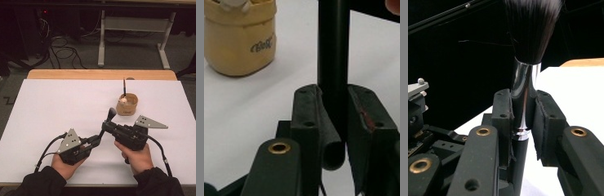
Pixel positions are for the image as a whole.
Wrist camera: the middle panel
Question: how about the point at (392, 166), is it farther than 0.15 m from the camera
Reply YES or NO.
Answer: NO.

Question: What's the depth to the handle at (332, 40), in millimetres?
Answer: 87 mm.

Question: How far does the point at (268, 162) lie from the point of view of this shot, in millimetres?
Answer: 63 mm.

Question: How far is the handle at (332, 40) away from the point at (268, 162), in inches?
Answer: 1.8 in.

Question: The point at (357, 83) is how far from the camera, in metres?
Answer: 0.303 m.

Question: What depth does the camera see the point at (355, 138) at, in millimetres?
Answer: 84 mm.

